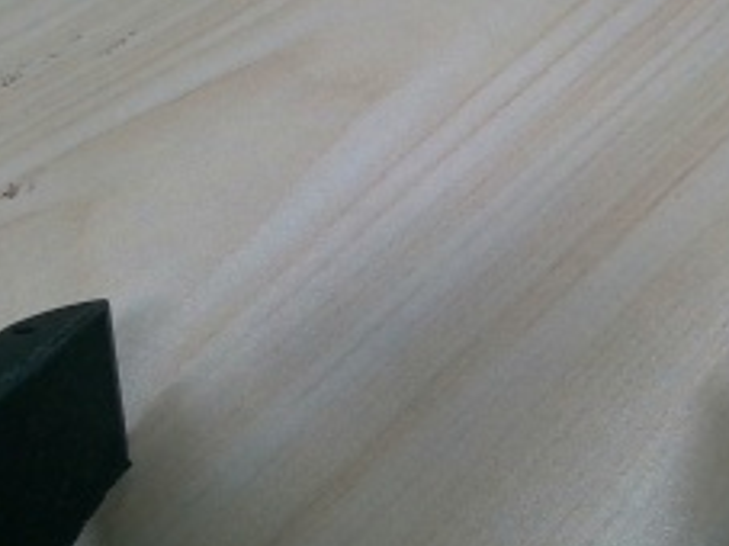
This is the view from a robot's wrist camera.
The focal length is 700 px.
point column 492, row 454/point column 49, row 88 farther from lens: point column 49, row 88
measured distance point column 393, row 62 to point column 49, row 88: 6 cm
more distant of point column 393, row 62 / point column 65, row 525: point column 393, row 62
farther item, point column 370, row 203 vs point column 698, row 493: point column 370, row 203
camera range to point column 200, row 387: 10 cm
